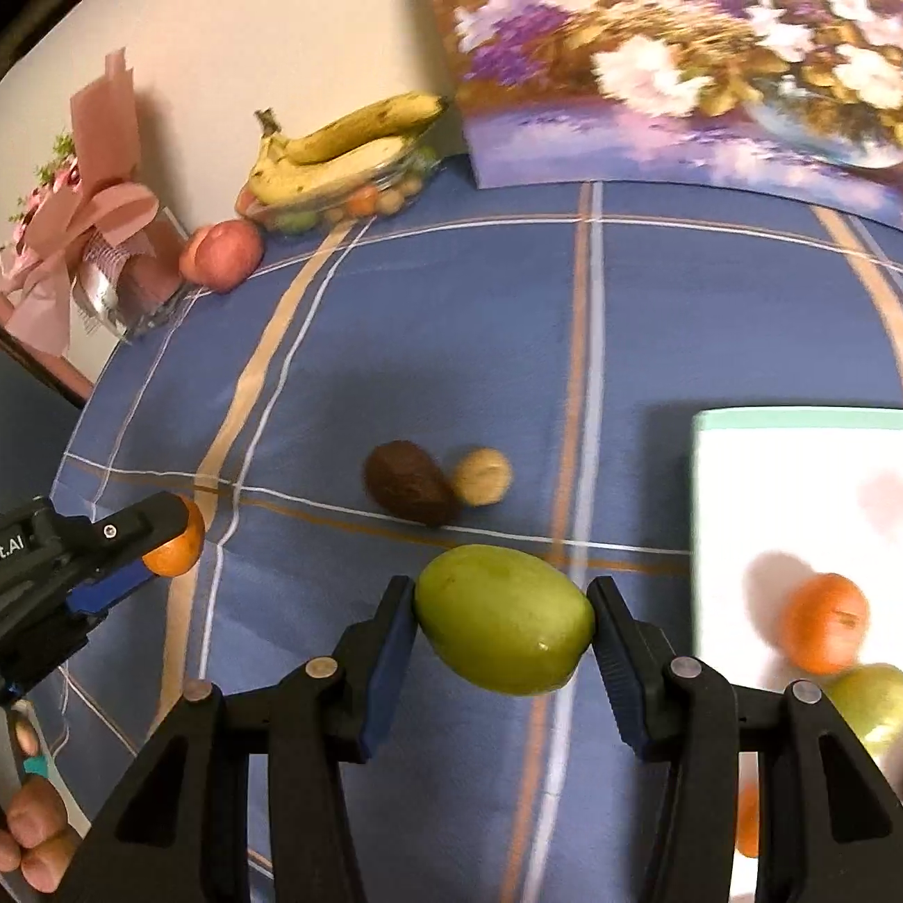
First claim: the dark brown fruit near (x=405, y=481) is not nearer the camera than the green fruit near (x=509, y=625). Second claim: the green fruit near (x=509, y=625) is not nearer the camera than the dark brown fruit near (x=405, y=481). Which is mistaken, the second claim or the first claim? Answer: the second claim
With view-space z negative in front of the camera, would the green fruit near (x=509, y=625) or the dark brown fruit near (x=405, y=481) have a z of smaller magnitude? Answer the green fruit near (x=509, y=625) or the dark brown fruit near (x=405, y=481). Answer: the green fruit
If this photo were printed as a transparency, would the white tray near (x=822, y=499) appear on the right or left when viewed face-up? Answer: right
